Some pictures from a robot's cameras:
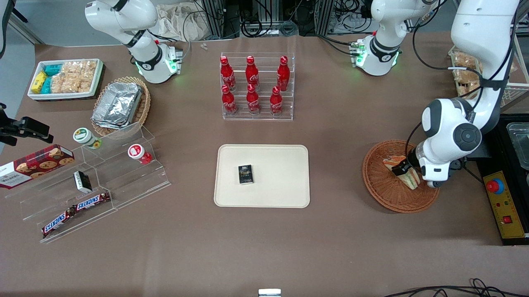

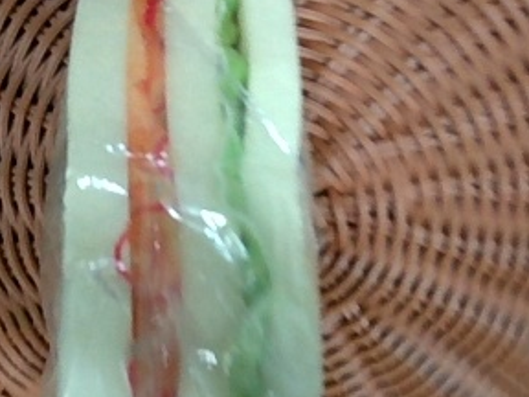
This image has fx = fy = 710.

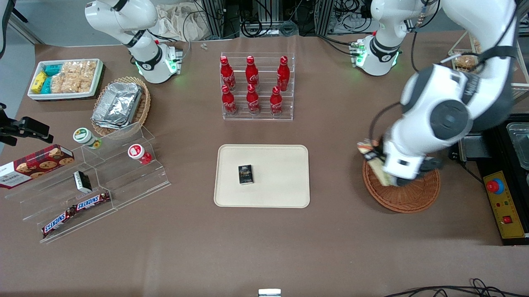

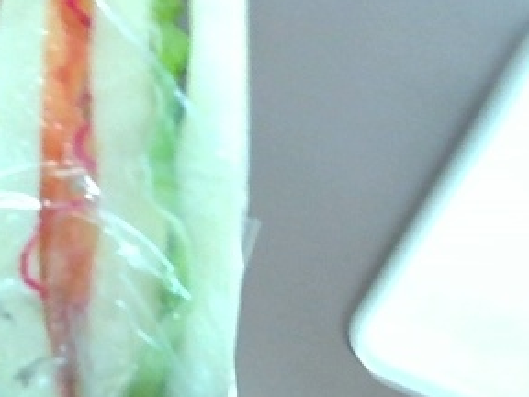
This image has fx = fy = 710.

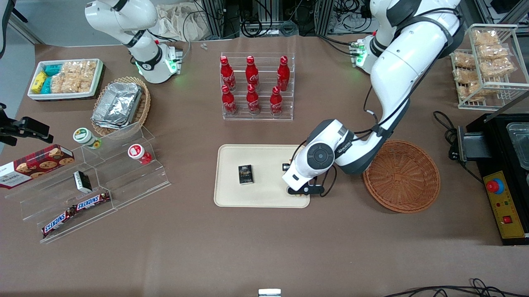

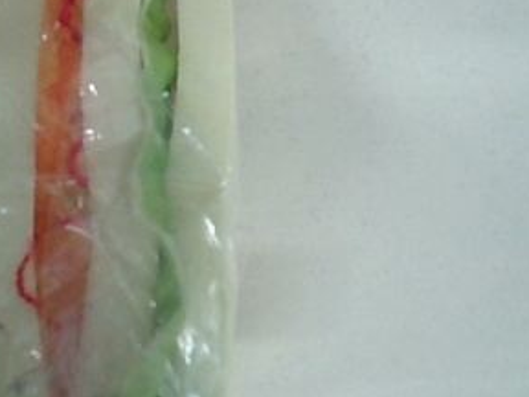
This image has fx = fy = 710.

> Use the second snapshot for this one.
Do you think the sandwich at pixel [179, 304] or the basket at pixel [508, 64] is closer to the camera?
Looking at the sandwich at pixel [179, 304] and the basket at pixel [508, 64], what sits nearer the lens is the sandwich.
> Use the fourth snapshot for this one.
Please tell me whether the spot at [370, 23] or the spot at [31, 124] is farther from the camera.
From the camera's viewpoint, the farther of the spot at [370, 23] and the spot at [31, 124] is the spot at [370, 23].
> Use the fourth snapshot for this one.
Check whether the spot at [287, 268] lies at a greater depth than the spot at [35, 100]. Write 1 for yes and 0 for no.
1
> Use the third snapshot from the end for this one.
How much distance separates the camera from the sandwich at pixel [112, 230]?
From the lens, the sandwich at pixel [112, 230] is about 10.6 cm away.
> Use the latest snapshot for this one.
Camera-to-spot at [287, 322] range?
The spot at [287, 322] is at a depth of 22.5 cm.
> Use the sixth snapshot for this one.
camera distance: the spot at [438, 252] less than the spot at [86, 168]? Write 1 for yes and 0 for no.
0
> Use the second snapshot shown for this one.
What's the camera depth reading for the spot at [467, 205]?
Relative to the camera, the spot at [467, 205] sits at a depth of 22.3 cm.
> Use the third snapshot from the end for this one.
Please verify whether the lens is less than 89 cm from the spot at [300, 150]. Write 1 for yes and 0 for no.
1
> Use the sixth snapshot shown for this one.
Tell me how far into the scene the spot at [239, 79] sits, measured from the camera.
The scene depth at the spot at [239, 79] is 19.2 cm.
